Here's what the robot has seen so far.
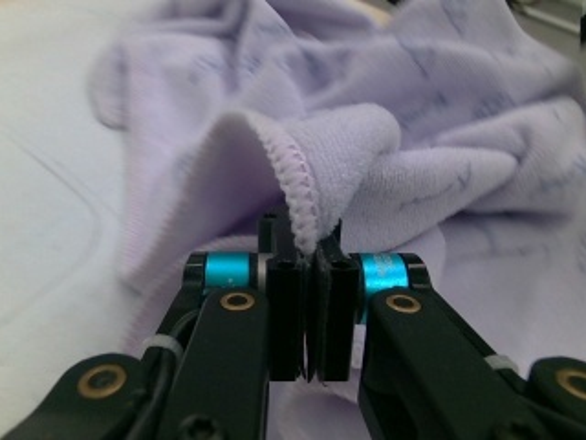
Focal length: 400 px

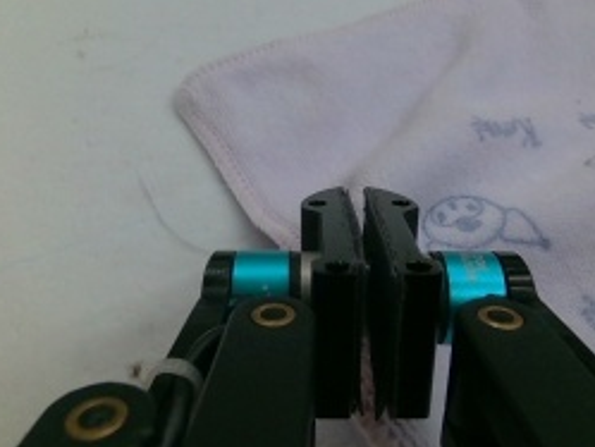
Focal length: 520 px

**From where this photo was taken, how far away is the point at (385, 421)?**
0.097 m

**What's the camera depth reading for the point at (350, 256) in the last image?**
0.086 m

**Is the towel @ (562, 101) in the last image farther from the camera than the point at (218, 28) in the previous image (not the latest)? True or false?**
False

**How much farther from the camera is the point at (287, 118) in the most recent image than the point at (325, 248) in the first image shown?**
0.080 m

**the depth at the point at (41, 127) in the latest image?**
0.157 m

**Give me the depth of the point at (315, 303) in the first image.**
0.084 m

